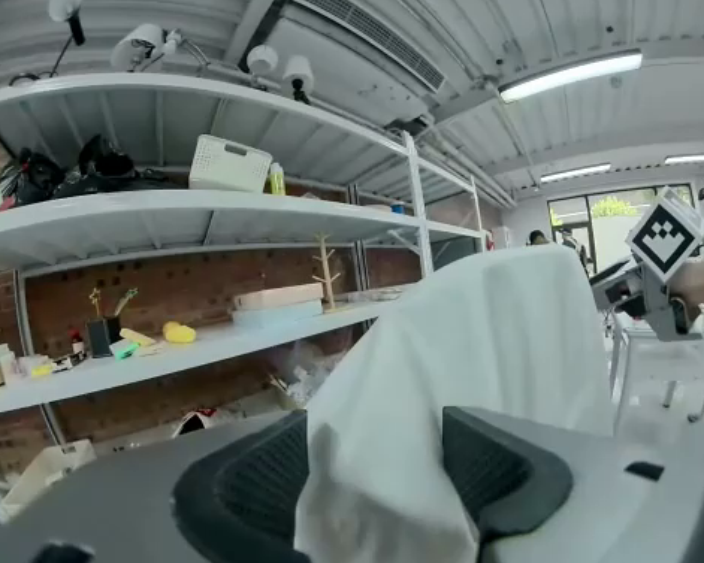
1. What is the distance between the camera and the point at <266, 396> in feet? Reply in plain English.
The point at <266, 396> sits about 4 feet away.
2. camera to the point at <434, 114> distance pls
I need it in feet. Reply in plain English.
I'd estimate 7 feet.
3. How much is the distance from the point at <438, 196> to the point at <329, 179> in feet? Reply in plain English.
approx 3 feet
